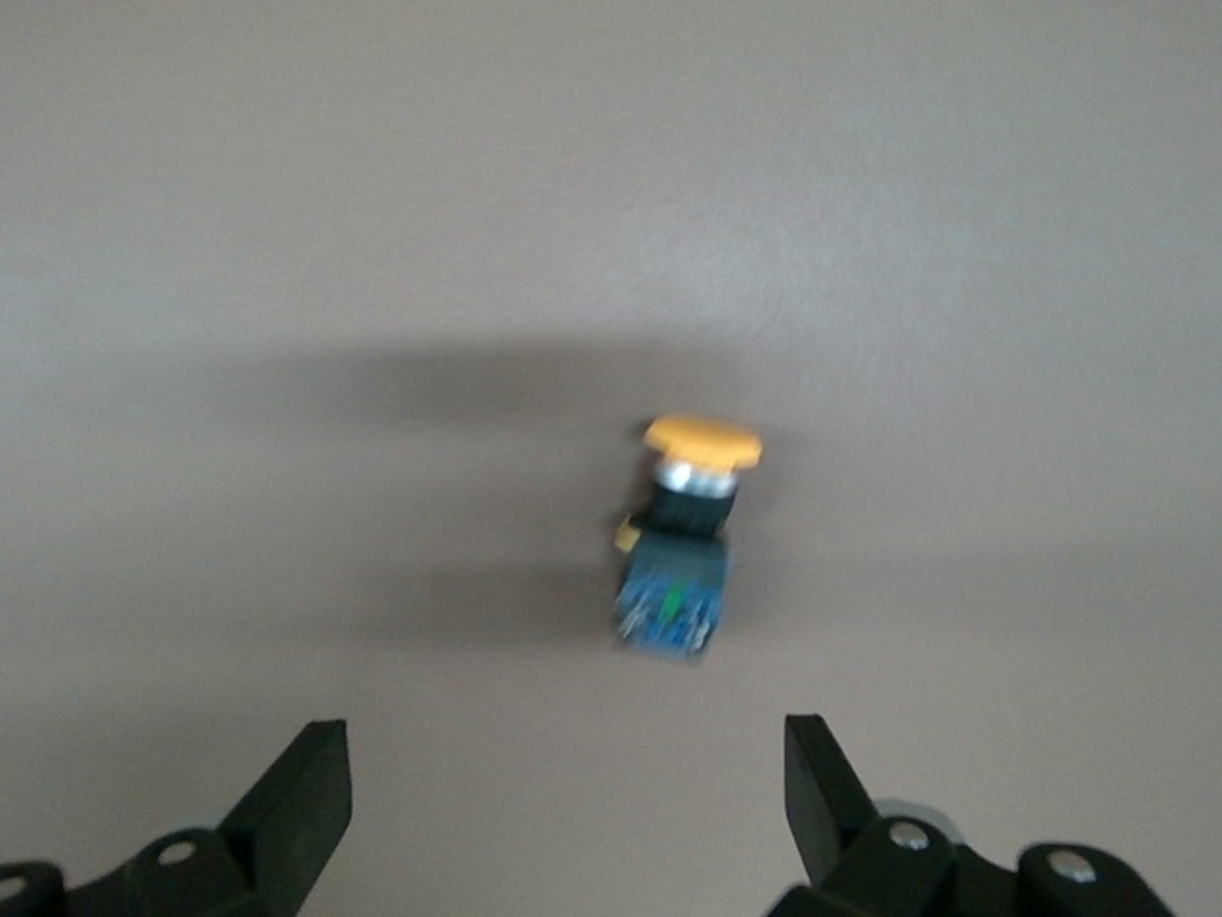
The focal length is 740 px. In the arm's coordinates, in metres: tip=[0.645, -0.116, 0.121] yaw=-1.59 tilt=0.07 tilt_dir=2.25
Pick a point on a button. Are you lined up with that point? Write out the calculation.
Button: pixel (684, 545)
Spot straight below the gripper: (600, 567)
Offset right in the image ≈ 0.031 m
Offset up in the image ≈ 0.015 m
Image right, in the arm's axes = (cos(yaw), sin(yaw)) = (cos(-1.59), sin(-1.59)) = (-0.019, -1.000)
Image up, in the arm's axes = (-sin(yaw), cos(yaw)) = (1.000, -0.019)
Move = offset right × image right + offset up × image up = 0.031 × (-0.019, -1.000) + 0.015 × (1.000, -0.019) = (0.014, -0.031) m
New position = tip + move = (0.645, -0.116) + (0.014, -0.031) = (0.659, -0.147) m
Distance to move = √(0.014² + (-0.031)²) = 0.034 m
Lined up (within 0.02 m)? 0.034 ≥ 0.02, so no
